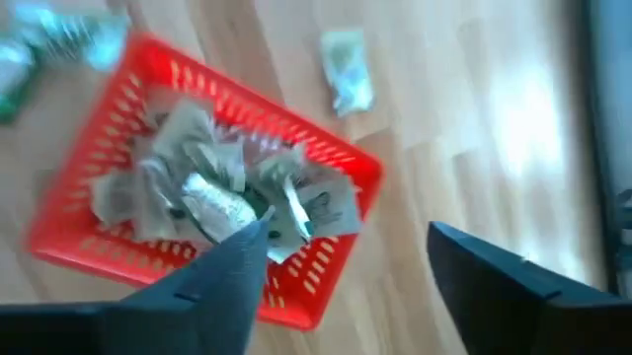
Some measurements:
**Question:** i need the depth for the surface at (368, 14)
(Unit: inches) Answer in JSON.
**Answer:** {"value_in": 9.5}

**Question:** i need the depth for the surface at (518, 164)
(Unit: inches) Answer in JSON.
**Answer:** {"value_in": 12.4}

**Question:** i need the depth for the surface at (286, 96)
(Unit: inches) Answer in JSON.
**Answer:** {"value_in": 8.9}

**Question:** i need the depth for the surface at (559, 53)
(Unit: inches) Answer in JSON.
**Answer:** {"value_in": 12.6}

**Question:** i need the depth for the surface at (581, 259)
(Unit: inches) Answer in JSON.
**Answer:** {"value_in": 14.5}

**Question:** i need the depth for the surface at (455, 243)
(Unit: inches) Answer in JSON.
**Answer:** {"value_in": 3.4}

